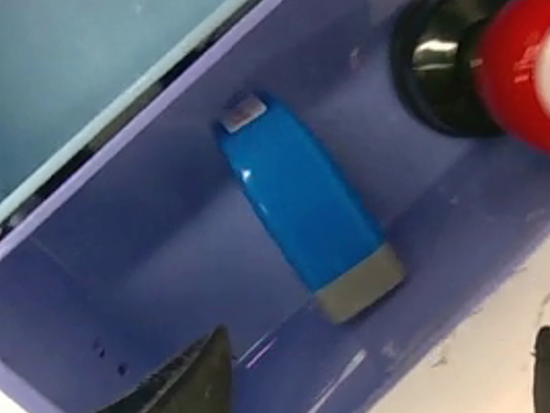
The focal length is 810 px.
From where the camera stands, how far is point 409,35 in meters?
0.205

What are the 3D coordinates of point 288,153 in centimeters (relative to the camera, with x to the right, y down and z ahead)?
(0.4, -1.2, 17.9)

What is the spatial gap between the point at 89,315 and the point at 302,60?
8.6 cm

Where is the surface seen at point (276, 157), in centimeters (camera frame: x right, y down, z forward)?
(0.1, -1.1, 17.9)

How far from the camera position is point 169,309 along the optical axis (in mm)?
225

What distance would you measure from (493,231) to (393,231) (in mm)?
48

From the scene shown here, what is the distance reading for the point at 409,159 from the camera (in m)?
0.226

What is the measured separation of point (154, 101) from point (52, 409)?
0.190 feet

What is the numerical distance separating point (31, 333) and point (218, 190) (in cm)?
7.2

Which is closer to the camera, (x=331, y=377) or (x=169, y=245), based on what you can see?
(x=331, y=377)

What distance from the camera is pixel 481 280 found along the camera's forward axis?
0.164 meters

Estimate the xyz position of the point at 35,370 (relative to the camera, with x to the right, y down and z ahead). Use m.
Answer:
(-0.043, 0.030, 0.153)

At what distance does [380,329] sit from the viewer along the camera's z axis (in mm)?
182

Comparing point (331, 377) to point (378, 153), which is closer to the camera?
point (331, 377)

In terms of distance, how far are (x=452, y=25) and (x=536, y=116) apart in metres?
0.054

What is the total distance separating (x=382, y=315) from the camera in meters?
0.188

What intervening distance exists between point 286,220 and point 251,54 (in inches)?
2.29

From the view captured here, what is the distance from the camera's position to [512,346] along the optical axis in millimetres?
241

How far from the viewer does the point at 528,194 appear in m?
0.178

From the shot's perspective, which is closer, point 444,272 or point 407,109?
point 444,272

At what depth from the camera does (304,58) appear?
219mm
